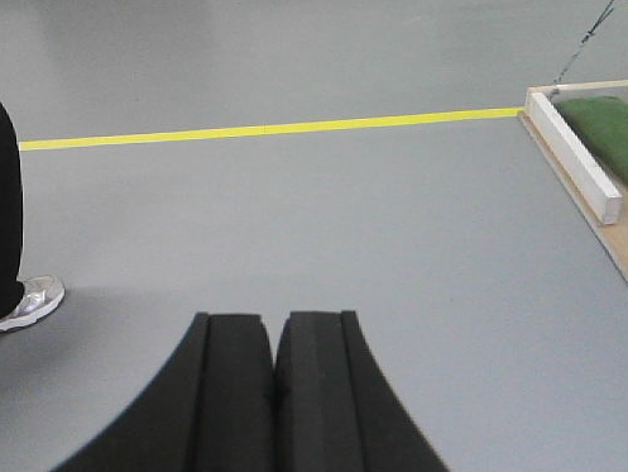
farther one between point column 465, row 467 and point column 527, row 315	point column 527, row 315
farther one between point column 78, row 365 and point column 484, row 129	point column 484, row 129
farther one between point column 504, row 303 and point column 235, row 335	point column 504, row 303
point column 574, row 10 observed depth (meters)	2.46
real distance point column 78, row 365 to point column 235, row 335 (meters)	1.16
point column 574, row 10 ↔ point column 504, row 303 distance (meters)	1.65
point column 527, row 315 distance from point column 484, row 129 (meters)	0.72
